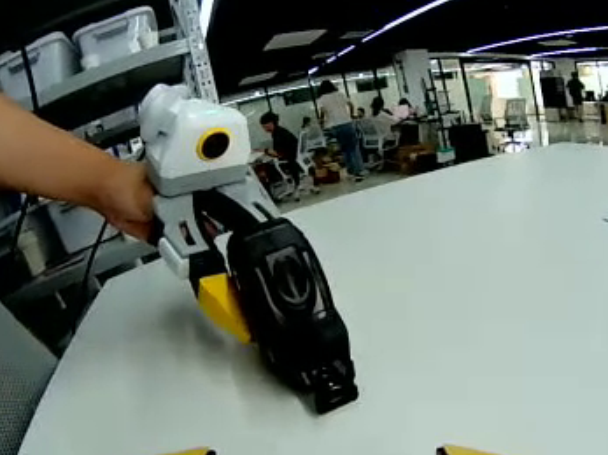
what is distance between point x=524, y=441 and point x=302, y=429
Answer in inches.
4.1 in

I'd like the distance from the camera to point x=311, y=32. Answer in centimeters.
481.2 cm

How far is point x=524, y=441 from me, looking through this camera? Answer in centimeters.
11.4 cm

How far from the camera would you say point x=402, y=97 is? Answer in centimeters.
526.1 cm

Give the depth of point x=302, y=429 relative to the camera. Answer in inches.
6.3 in

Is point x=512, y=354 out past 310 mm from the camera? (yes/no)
No

